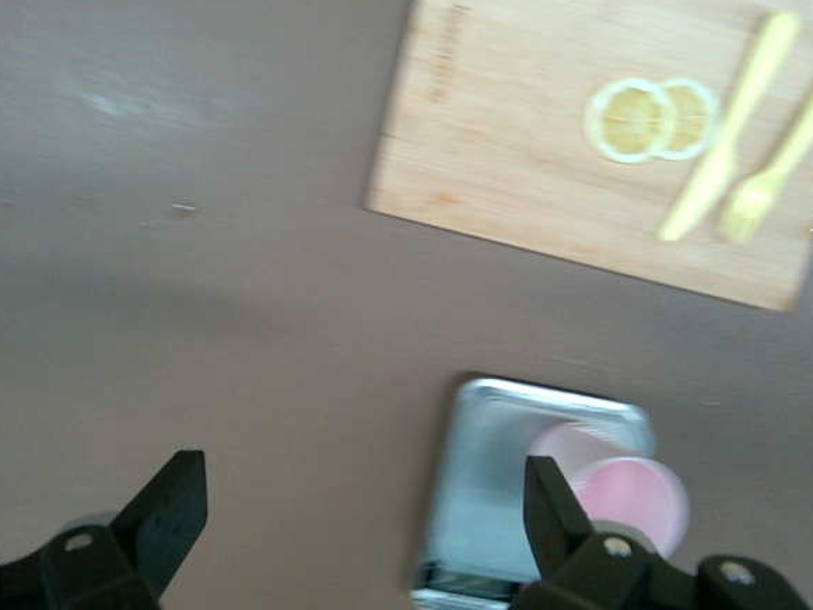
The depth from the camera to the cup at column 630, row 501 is 0.34 m.
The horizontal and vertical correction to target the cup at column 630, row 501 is 0.15 m right and 0.09 m down.
